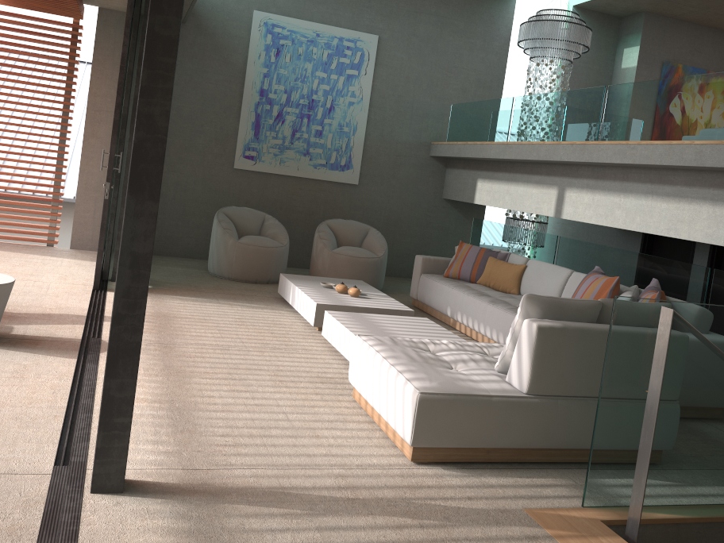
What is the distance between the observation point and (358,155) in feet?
31.2

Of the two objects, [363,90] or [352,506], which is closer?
[352,506]

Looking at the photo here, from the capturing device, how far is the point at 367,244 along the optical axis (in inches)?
338

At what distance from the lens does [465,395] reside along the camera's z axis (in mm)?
3511

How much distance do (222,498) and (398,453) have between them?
1.04 meters

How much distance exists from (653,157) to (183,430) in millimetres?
4317

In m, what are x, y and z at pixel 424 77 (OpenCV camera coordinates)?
(0.87, -2.72, 9.66)

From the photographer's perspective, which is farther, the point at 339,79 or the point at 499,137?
the point at 339,79

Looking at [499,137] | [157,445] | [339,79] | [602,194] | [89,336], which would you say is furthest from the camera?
[339,79]

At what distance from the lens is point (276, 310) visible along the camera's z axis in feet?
21.8

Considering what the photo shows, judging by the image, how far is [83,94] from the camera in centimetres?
1459

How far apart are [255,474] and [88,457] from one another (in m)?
0.72

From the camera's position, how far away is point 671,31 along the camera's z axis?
1023 cm

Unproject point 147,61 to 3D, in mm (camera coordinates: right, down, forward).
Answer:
(-805, -785, 2554)

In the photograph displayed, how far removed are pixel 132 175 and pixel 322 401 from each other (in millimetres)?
2087

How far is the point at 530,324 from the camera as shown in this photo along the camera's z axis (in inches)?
143

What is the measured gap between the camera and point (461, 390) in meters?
3.54

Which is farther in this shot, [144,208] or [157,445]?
[157,445]

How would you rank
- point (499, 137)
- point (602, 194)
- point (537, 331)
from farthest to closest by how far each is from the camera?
point (499, 137)
point (602, 194)
point (537, 331)

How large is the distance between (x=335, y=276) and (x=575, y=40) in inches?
185

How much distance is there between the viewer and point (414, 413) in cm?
343

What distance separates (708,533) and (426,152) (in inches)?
279

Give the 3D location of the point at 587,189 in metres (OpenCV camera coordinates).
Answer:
(2.24, -0.82, 7.00)
